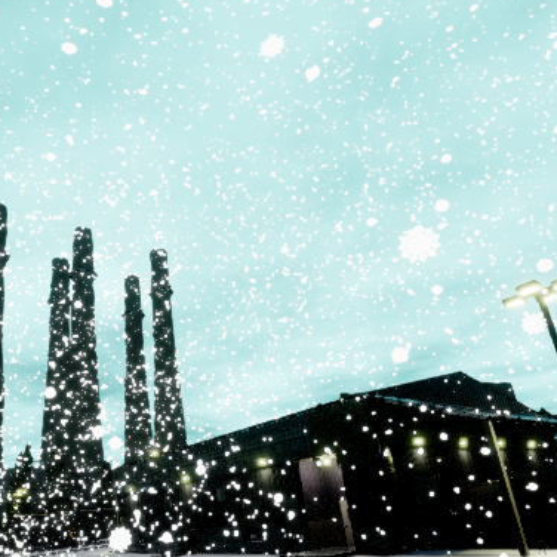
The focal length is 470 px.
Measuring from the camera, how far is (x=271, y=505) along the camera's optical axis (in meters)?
27.8

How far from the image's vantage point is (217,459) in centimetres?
3268

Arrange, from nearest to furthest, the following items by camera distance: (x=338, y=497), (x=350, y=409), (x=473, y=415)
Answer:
(x=473, y=415) → (x=350, y=409) → (x=338, y=497)

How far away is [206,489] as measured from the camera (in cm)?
3253

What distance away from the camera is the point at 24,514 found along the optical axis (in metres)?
60.8

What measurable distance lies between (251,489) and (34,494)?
185 ft

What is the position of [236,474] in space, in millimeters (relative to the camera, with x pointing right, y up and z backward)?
(-2913, -13711, -30673)

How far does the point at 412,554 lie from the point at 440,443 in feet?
28.4

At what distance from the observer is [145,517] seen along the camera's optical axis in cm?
3741

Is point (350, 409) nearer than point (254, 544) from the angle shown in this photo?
Yes

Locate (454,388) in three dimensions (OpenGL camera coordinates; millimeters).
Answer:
(11404, -7847, -33029)

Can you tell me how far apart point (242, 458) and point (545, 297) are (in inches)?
782

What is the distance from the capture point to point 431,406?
22.6 m

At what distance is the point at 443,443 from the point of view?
29.3m

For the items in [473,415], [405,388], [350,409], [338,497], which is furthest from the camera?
[405,388]

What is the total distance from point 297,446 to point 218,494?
827 cm

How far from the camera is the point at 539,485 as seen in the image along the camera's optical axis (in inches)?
1027

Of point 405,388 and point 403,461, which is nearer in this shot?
point 403,461

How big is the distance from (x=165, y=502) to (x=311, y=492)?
15.5m

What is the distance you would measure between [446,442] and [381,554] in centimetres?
966

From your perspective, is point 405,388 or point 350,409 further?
point 405,388

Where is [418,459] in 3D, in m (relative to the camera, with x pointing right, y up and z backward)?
(7.68, -10.50, -26.80)

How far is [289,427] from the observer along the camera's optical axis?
1120 inches
